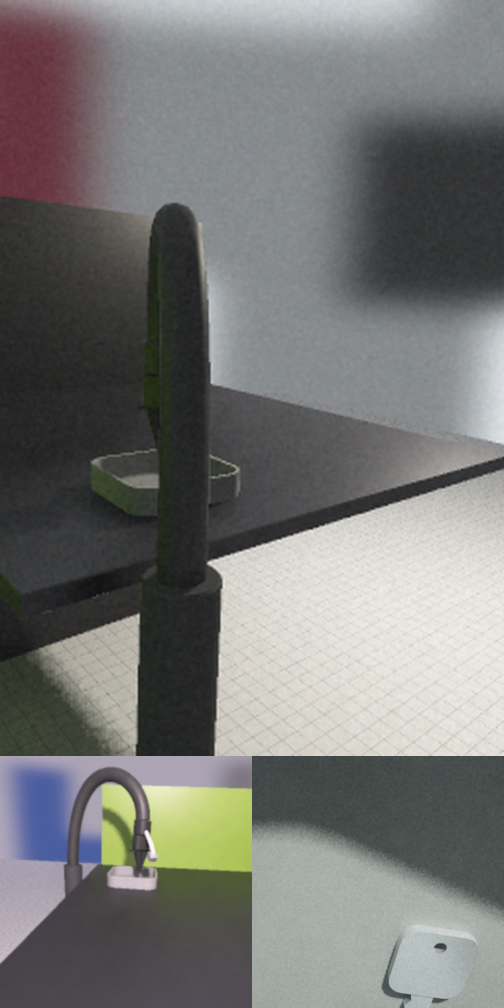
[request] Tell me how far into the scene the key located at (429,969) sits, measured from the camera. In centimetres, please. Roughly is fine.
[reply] It's 13 centimetres away.
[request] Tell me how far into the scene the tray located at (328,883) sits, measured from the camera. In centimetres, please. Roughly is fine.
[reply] It's 12 centimetres away.
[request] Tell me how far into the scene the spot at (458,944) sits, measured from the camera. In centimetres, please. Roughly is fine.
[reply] It's 13 centimetres away.
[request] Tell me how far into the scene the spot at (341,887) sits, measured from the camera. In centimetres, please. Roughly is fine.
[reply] It's 12 centimetres away.
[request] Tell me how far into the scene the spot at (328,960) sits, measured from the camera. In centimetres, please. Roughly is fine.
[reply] It's 13 centimetres away.
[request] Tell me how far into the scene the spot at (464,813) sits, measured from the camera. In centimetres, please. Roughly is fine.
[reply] It's 11 centimetres away.
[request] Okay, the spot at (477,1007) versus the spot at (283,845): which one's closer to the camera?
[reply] The spot at (283,845).
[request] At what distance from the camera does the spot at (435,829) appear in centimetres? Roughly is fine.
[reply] I'd estimate 11 centimetres.
